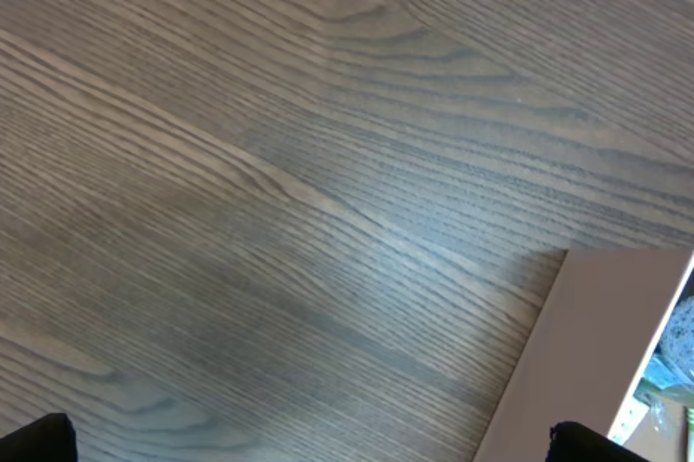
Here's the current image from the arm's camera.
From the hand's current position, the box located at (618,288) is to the right.
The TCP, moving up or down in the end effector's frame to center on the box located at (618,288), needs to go 44 millimeters down.
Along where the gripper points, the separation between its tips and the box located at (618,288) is 145 millimeters.
